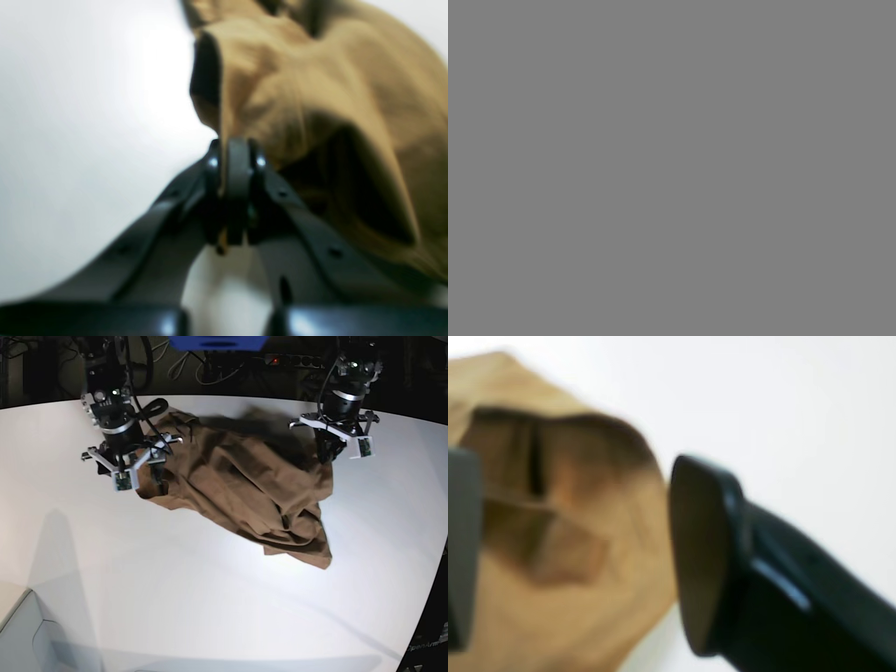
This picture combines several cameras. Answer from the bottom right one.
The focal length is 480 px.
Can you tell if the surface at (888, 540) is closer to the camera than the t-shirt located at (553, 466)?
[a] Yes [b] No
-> b
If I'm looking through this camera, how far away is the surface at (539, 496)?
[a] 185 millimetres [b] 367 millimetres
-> a
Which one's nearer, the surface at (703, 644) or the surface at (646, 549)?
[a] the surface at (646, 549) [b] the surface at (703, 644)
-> b
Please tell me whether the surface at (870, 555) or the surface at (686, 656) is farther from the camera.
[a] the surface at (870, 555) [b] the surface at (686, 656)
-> a
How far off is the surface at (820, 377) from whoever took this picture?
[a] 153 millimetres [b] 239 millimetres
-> b
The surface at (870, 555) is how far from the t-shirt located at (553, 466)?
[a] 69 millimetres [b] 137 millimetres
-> b
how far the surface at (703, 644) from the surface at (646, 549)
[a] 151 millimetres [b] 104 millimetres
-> b
